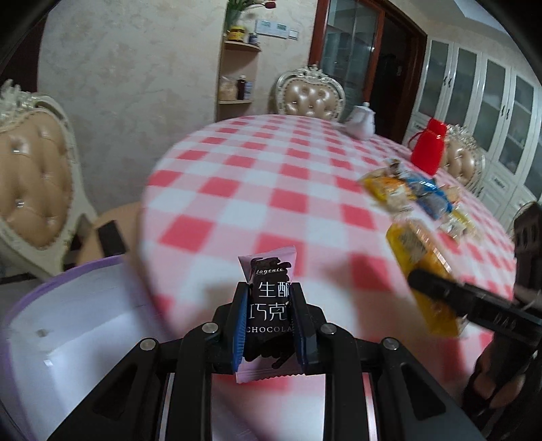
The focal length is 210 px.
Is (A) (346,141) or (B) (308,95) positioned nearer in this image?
(A) (346,141)

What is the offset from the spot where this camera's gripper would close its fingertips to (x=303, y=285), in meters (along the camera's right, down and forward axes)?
(0.034, 0.014, 0.062)

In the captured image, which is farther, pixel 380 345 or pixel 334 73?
pixel 334 73

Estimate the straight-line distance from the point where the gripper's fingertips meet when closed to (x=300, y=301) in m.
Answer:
0.038

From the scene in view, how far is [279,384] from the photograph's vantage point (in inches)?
4.85

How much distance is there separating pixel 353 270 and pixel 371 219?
4.84 inches

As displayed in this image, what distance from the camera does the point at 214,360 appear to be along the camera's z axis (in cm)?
6.4

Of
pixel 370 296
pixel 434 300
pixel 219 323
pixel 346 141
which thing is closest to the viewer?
pixel 219 323

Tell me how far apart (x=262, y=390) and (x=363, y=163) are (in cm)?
54.2

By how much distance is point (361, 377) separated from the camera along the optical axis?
0.049 meters

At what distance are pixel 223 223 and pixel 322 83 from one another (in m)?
1.432

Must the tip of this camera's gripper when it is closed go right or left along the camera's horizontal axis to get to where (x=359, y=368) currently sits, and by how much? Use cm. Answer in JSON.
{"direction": "right", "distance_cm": 3.1}

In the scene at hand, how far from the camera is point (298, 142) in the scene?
53.2 cm

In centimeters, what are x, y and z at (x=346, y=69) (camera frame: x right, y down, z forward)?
(67.5, -138.8, 126.4)

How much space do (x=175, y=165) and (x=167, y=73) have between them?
2.335 feet

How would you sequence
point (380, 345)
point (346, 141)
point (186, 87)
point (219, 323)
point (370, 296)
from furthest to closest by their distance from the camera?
point (186, 87)
point (346, 141)
point (370, 296)
point (219, 323)
point (380, 345)

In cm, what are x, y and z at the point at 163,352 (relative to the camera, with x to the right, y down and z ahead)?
(-3.9, 4.5, 6.3)

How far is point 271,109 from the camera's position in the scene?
49.03 inches

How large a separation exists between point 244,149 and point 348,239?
1.026 ft

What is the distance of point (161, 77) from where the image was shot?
64.9 cm

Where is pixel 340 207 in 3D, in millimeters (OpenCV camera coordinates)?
(113, -41, 304)

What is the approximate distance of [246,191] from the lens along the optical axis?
303 millimetres

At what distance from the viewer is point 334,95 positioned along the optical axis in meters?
1.176

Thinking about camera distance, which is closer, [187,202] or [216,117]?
[187,202]

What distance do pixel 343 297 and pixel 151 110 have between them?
1.037 metres

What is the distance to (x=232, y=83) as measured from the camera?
0.909m

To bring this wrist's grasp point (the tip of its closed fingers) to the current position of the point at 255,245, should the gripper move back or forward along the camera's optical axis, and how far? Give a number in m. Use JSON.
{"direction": "forward", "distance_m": 0.094}
